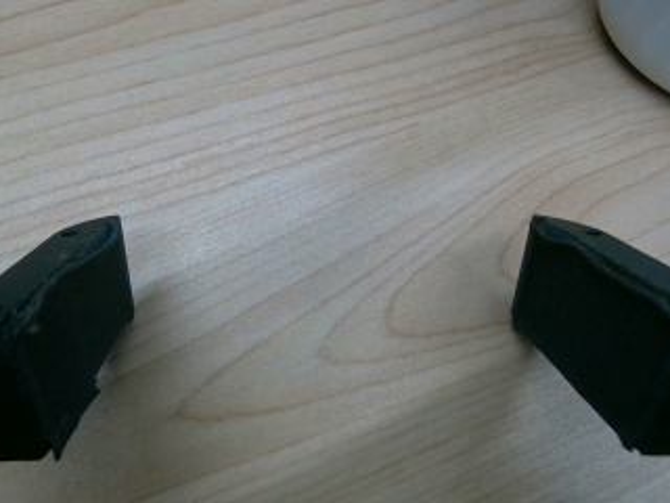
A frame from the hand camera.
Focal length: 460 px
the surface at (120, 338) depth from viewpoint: 95 mm.
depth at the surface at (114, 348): 94 mm.
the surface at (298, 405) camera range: 94 mm.
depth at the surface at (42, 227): 102 mm.
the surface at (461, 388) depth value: 99 mm.
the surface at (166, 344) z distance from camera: 95 mm.
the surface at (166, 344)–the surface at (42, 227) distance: 43 mm.
